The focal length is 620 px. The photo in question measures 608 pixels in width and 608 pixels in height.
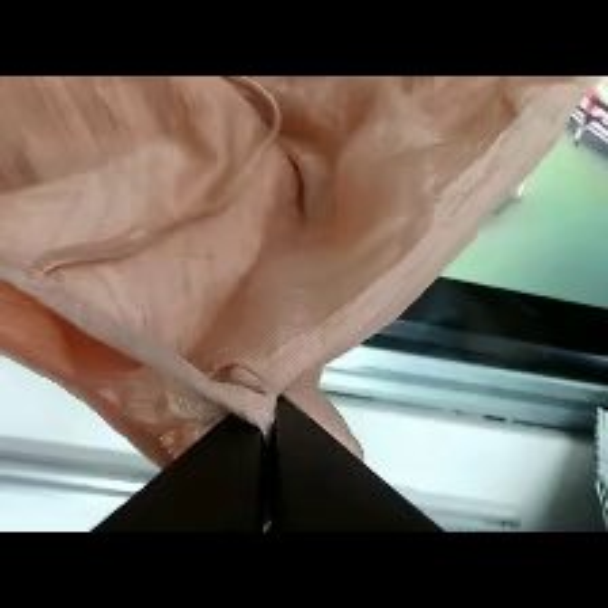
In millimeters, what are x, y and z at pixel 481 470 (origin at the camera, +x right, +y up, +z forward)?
(162, -100, 463)

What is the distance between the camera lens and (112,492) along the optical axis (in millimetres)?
436

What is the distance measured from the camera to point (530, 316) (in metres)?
0.432

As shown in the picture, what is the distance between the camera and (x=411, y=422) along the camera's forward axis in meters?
0.448

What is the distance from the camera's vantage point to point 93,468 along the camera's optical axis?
1.419 ft

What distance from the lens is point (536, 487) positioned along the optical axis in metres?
0.469

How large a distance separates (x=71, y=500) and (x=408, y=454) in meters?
0.243

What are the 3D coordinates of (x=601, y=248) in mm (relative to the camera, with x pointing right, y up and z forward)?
(227, 60, 421)

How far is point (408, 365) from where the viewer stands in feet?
1.429

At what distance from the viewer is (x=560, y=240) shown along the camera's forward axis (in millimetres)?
419

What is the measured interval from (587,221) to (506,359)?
0.348 ft

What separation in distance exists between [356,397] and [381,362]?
0.030 metres

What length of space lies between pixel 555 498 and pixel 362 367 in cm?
18.6

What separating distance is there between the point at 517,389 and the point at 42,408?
33.3cm

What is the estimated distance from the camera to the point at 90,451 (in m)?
0.430

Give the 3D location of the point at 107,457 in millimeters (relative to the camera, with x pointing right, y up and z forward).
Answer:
(-108, -83, 431)

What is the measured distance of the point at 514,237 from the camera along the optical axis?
41.7 cm

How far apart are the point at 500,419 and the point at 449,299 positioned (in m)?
0.101
